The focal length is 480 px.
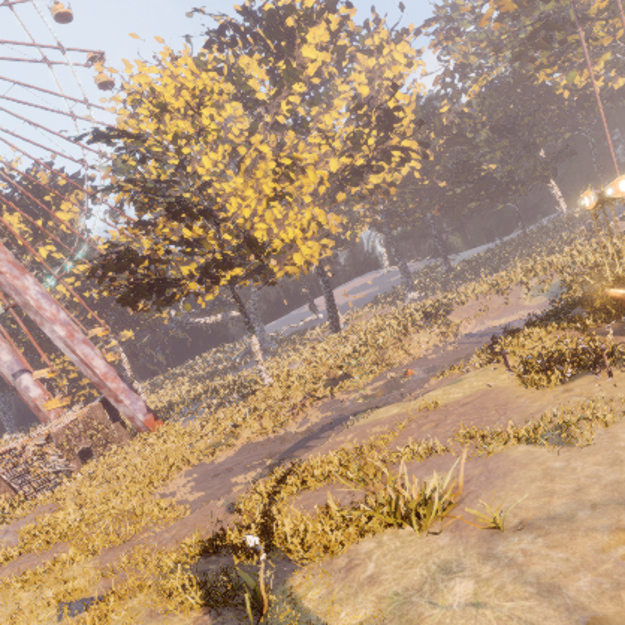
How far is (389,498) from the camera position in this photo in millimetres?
8996

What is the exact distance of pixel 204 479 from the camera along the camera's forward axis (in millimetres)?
19354

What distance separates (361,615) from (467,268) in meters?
65.3

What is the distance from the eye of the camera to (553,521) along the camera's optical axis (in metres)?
7.18

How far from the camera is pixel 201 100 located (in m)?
28.2

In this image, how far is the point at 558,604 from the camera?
5.41m

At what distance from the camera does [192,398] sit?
44.7m

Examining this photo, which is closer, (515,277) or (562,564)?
(562,564)

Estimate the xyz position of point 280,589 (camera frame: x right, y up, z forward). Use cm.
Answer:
(-57, -493, 790)

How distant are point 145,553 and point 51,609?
230 centimetres

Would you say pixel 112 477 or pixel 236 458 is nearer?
pixel 236 458

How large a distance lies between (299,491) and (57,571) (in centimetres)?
664

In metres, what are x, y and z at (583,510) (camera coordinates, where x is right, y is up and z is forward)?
(4.40, -3.22, 7.23)

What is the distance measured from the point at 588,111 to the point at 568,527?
68.0 m

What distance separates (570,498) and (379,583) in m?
3.59

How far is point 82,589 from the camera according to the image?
1096 cm

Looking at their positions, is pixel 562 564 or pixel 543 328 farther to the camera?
pixel 543 328

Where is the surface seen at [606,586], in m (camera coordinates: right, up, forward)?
(3.74, -3.48, 5.53)

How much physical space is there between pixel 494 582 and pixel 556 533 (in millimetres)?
1440

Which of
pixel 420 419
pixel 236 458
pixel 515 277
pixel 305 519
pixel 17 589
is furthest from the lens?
pixel 515 277

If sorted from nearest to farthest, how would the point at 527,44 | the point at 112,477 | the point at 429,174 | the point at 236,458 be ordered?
the point at 236,458 < the point at 112,477 < the point at 527,44 < the point at 429,174

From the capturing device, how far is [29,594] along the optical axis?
441 inches

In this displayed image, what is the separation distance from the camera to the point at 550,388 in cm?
1356
